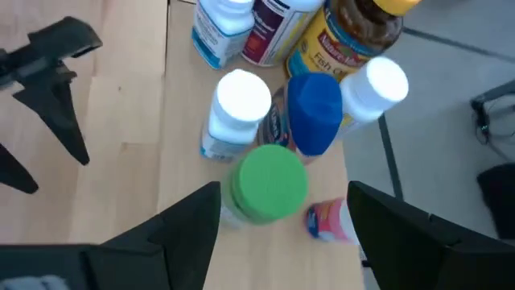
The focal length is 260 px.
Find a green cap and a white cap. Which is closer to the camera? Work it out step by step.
Green cap: at (269, 177), depth ~ 14.7 cm
White cap: at (242, 101), depth ~ 17.7 cm
Compare the depths: 14.7 < 17.7
Answer: green cap
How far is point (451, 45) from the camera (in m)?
2.269
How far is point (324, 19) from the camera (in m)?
0.224
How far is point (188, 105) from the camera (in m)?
0.249
